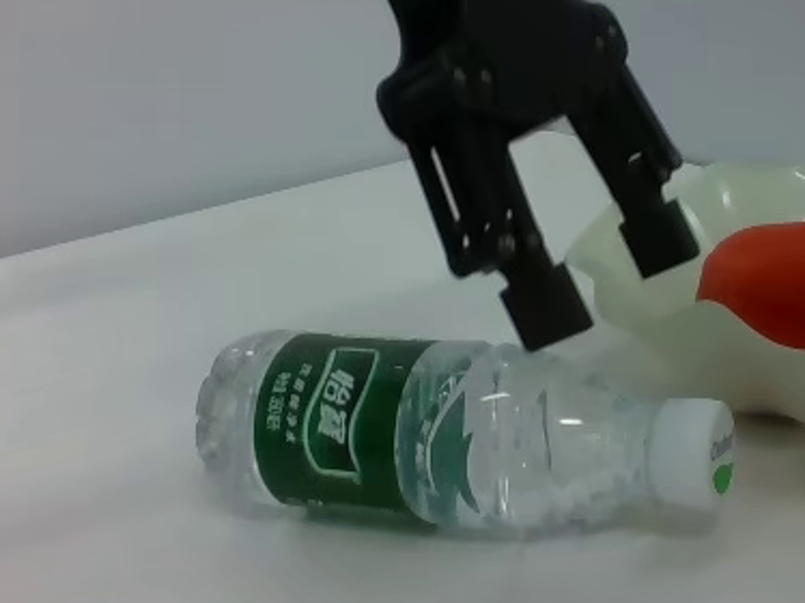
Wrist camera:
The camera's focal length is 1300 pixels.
1. how wide the bottle is?
5.8 cm
2. Check the length of the bottle.
17.9 cm
